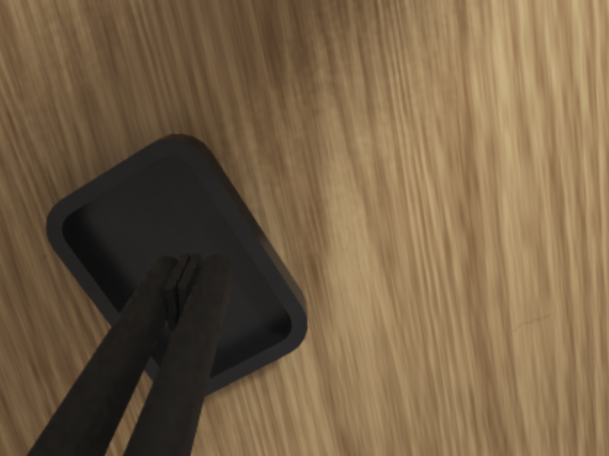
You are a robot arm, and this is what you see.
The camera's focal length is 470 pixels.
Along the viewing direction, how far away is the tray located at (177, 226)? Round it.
About 22 centimeters.
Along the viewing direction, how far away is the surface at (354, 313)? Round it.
About 24 centimeters.
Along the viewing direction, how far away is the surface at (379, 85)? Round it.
About 20 centimeters.
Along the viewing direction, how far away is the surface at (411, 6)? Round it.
About 19 centimeters.
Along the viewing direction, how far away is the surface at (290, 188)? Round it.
About 22 centimeters.
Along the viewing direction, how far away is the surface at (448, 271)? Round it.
About 23 centimeters.
